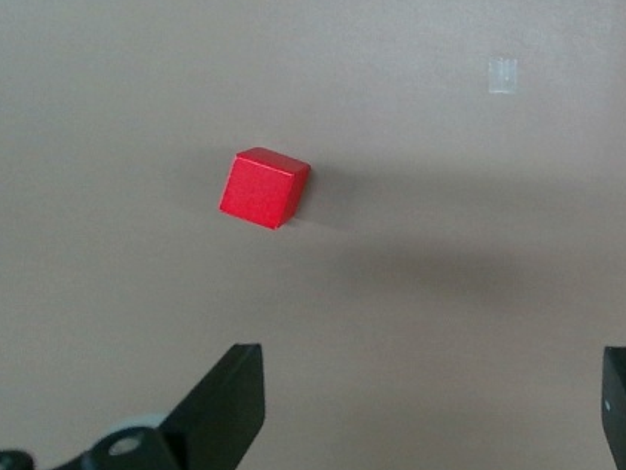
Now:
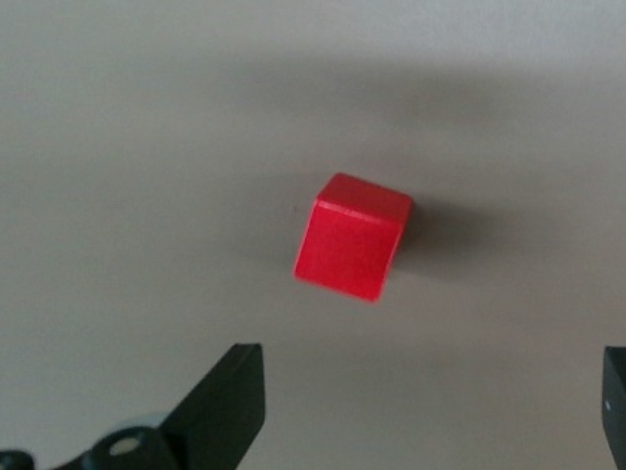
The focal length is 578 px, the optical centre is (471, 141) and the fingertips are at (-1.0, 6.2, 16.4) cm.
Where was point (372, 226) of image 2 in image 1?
[277, 176]
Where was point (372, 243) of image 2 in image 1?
[276, 188]
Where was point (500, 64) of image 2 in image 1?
[369, 71]
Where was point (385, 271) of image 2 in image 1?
[284, 207]
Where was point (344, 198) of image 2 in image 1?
[258, 157]
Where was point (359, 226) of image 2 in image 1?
[267, 175]
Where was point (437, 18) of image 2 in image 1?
[326, 39]
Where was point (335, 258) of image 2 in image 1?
[248, 197]
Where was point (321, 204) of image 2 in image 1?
[241, 159]
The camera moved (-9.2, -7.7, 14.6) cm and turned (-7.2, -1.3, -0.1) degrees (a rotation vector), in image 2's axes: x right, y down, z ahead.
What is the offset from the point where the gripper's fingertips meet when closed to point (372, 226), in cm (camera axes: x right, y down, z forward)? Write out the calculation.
Match in image 1: (277, 176)
Lens distortion: small
With the camera's turn undone = (277, 176) rotated by (7.2, 1.3, 0.1) degrees = (291, 103)
Disparity in y = 103 − 226 = -123 px
Pixels from centre = 103 − 141 = -38 px
Depth = (focal length × move down − pixels from centre × move ahead) / disparity = (578 × (-7.7) − (-38) × 14.6) / (-123) = (-4450.6 − (-554.8)) / (-123) = -3895.8 / (-123) = 31.7 cm
Right of the camera = (x − centre x) × depth / focal length = (372 − 471) × 31.7 / 578 = -5.4 cm
Down from the camera = (y − centre y) × depth / focal length = (226 − 141) × 31.7 / 578 = 4.7 cm
Offset = (right, down, depth) − fingertips = (-5.4, 4.7, 31.7) − (-1.0, 6.2, 16.4) = (-4.4, -1.5, 15.3) cm
Would the fingertips close on that exact spot? no
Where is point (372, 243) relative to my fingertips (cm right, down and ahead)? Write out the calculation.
Match in image 1: (276, 188)
Lens distortion: small
With the camera's turn undone = (276, 188) rotated by (7.2, 1.3, 0.1) degrees = (291, 115)
Disparity in y = 115 − 243 = -128 px
Pixels from centre = 115 − 141 = -26 px
Depth = (focal length × move down − pixels from centre × move ahead) / disparity = (578 × (-7.7) − (-26) × 14.6) / (-128) = (-4450.6 − (-379.6)) / (-128) = -4071 / (-128) = 31.8 cm
Right of the camera = (x − centre x) × depth / focal length = (372 − 471) × 31.8 / 578 = -5.4 cm
Down from the camera = (y − centre y) × depth / focal length = (243 − 141) × 31.8 / 578 = 5.6 cm
Offset = (right, down, depth) − fingertips = (-5.4, 5.6, 31.8) − (-1.0, 6.2, 16.4) = (-4.4, -0.6, 15.4) cm
Would the fingertips close on that exact spot? no
